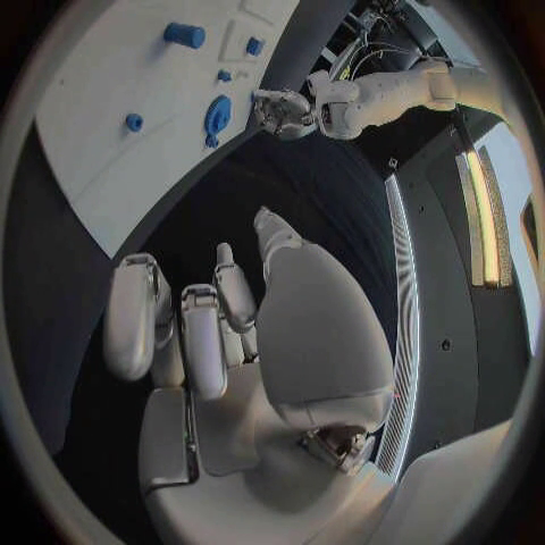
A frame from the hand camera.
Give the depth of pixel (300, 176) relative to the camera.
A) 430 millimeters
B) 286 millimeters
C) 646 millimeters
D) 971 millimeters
D)

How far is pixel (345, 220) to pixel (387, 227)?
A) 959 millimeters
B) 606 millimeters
A)

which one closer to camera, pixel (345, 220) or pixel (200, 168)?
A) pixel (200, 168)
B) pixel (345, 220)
A)

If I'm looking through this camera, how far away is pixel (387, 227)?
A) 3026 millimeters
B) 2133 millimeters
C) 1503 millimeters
C)

